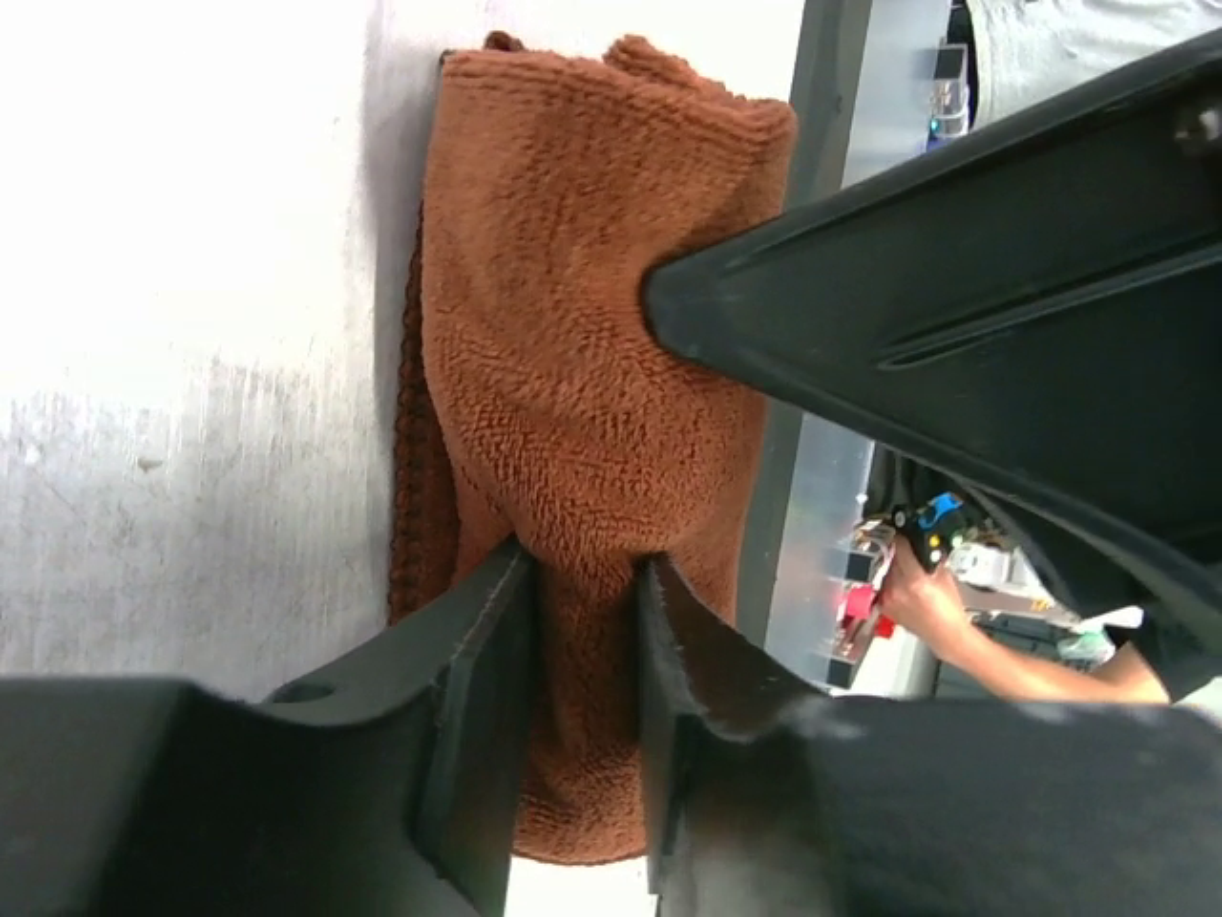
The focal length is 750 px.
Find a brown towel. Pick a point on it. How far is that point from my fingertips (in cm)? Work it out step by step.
Where the fingertips would meet: at (581, 553), depth ≈ 14.9 cm
Brown towel: at (554, 430), depth ≈ 12.3 cm
Forward = object depth − fingertip depth = 12.3 − 14.9 = -2.6 cm
Right of the fingertips ≈ -0.4 cm
Down from the fingertips ≈ -2.3 cm
Straight-line distance = √(forward² + right² + down²) = √((-2.6)² + (-0.4)² + (-2.3)²) = 3.5 cm
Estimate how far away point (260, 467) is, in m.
0.111
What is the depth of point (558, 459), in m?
0.124
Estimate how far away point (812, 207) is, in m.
0.108
